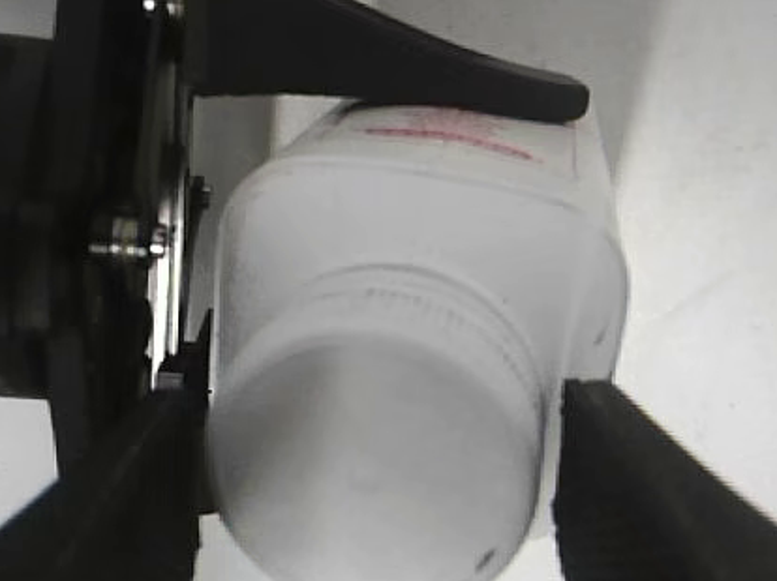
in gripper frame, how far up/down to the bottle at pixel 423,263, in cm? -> 2.3 centimetres up
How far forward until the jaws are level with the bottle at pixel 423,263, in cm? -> 1.1 centimetres
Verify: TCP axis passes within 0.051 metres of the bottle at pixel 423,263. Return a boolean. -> true
